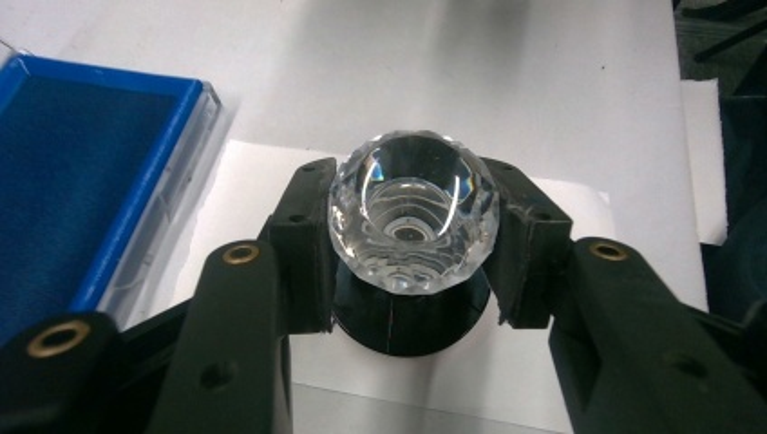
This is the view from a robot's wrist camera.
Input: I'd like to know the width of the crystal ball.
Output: 3.7 cm
